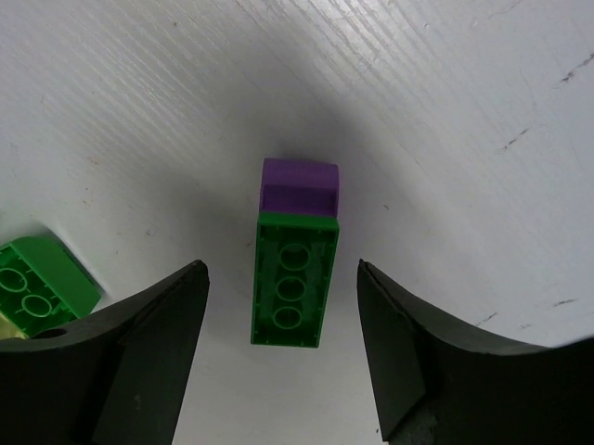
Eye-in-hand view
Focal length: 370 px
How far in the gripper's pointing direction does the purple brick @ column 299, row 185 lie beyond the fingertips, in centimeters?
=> 2.3 cm
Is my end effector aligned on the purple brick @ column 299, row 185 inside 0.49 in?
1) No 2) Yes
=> 1
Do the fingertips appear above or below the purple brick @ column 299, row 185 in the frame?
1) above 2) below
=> 2
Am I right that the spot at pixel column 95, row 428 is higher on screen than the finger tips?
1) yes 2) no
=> 2
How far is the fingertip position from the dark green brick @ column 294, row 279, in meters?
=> 0.008 m
